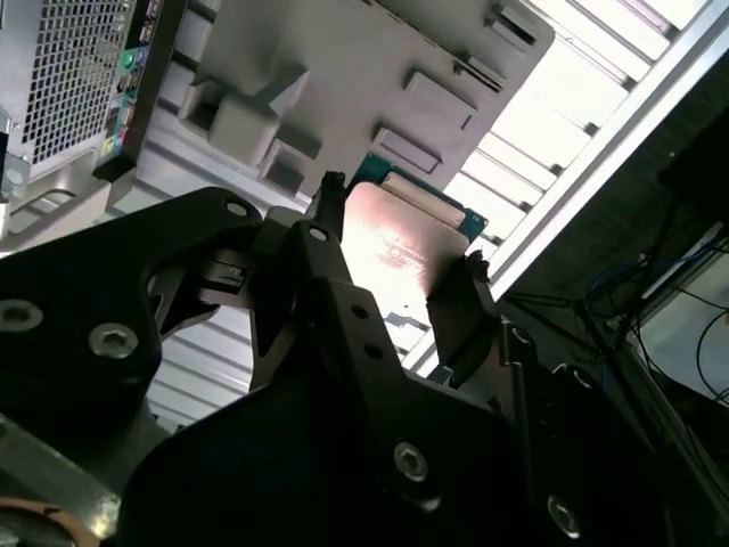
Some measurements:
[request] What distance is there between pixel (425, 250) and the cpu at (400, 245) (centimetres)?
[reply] 0.8 cm
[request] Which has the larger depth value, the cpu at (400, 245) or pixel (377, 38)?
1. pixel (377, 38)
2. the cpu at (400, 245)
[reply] 1
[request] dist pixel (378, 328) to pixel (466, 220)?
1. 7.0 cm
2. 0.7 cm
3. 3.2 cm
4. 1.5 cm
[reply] 1
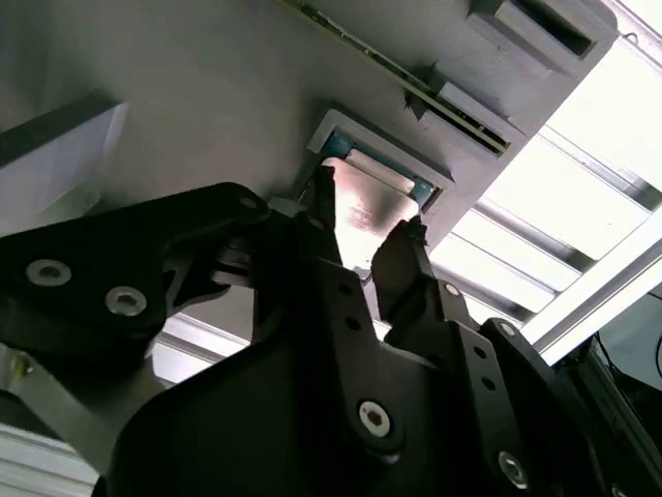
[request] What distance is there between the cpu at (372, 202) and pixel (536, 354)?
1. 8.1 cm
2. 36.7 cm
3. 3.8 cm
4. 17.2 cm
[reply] 1
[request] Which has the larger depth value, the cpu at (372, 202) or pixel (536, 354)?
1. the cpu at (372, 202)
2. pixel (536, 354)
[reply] 1
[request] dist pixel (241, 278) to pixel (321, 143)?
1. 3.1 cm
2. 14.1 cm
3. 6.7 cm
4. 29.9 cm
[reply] 3
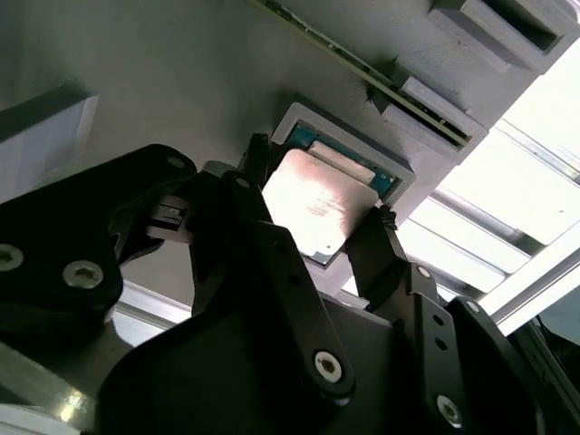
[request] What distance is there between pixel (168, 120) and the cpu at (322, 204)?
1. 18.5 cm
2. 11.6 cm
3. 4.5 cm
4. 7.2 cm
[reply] 4
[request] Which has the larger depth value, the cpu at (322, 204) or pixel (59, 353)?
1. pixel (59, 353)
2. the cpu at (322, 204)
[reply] 2
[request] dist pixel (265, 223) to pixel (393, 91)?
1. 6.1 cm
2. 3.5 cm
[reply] 1
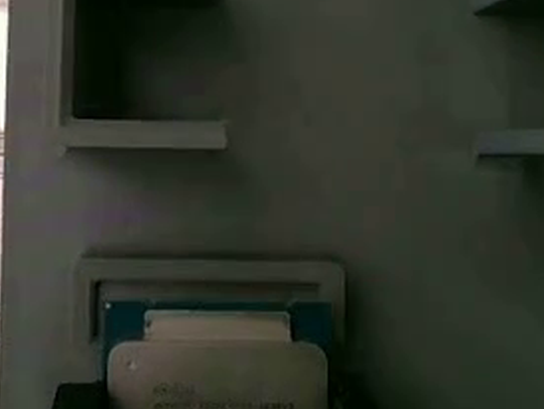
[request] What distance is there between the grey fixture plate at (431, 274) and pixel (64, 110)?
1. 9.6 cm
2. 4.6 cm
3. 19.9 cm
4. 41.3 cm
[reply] 1
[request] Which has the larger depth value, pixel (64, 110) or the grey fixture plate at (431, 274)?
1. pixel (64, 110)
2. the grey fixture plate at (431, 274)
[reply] 2
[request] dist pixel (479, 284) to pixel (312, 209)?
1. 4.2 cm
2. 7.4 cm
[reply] 1
